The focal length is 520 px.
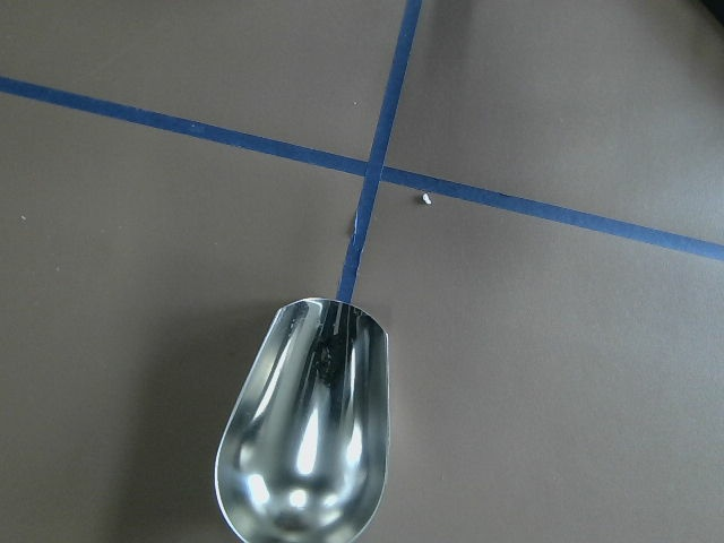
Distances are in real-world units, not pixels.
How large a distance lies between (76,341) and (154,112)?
0.157 metres

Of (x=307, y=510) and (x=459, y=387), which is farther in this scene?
(x=459, y=387)

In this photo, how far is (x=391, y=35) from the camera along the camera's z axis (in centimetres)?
35.0

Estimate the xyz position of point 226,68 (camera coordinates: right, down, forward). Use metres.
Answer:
(-0.090, -0.133, 0.346)

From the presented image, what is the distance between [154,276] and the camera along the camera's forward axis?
1.110 feet

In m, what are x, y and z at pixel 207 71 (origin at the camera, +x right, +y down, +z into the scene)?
(-0.103, -0.131, 0.346)

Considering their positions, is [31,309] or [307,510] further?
[31,309]

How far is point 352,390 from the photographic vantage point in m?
0.322

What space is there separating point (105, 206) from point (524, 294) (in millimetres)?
279

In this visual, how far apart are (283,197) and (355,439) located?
0.524ft

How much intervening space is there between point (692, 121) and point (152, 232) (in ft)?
1.204

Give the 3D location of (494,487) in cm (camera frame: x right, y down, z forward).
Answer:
(8.5, 14.0, 33.7)

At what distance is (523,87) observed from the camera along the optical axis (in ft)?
1.147

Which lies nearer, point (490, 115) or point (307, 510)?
point (307, 510)

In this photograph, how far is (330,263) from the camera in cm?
34.1

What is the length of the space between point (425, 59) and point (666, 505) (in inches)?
13.09

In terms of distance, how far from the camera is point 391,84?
0.348m

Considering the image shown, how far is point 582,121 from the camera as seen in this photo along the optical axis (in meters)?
0.349

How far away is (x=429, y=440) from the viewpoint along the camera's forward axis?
1.107ft

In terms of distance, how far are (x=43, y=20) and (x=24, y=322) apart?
200mm

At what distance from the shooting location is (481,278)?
343 mm
